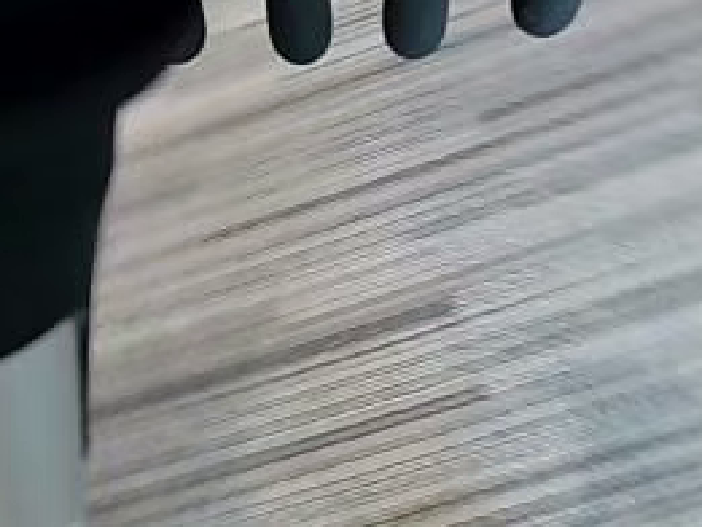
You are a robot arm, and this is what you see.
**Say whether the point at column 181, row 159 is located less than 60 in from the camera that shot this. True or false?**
true

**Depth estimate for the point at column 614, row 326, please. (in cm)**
It's 59.7 cm away.

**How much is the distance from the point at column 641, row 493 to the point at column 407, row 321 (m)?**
About 0.181 m, straight-line.

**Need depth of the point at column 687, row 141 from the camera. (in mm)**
I'd say 621 mm.

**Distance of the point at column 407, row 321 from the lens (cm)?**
Depth: 61.1 cm.

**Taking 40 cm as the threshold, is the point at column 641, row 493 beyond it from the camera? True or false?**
true

